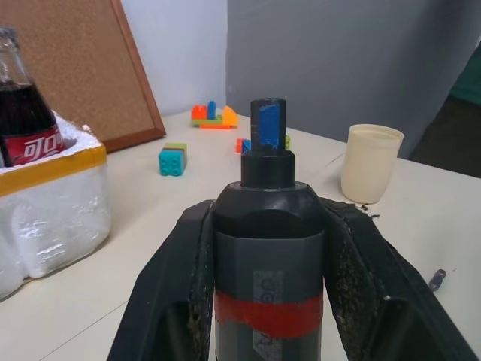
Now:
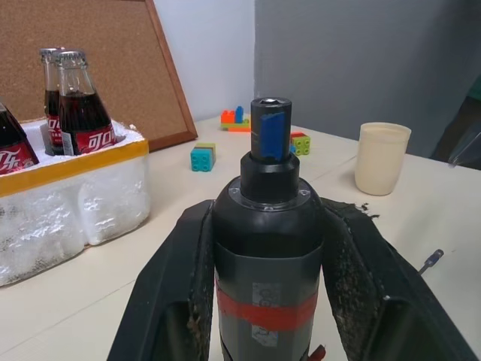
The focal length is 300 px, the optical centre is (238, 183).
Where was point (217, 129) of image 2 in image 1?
[187, 126]
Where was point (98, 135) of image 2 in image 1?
[38, 141]
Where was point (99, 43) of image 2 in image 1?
[46, 22]
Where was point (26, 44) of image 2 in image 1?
out of view
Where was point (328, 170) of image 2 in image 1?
[310, 173]
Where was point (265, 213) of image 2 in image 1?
moved
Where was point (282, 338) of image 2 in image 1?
moved
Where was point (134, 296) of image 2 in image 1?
on the gripper
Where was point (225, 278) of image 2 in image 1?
on the gripper
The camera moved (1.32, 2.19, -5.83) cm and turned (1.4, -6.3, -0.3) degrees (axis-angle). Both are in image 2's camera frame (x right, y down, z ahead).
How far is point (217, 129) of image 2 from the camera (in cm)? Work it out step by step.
In image 1: (187, 126)
Lens distortion: small
With the camera's turn undone = (187, 126) rotated by (-1.4, 6.3, 0.3) degrees = (221, 134)
Disparity in y = 134 - 129 = 5 px, too small to triangulate
Depth by eye: about 84.5 cm
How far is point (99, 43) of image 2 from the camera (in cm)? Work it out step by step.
In image 1: (46, 22)
Lens distortion: small
With the camera's turn undone = (46, 22) rotated by (-1.4, 6.3, 0.3) degrees = (92, 40)
Disparity in x = 92 - 99 = -7 px, too small to triangulate
Depth by eye: about 62.3 cm
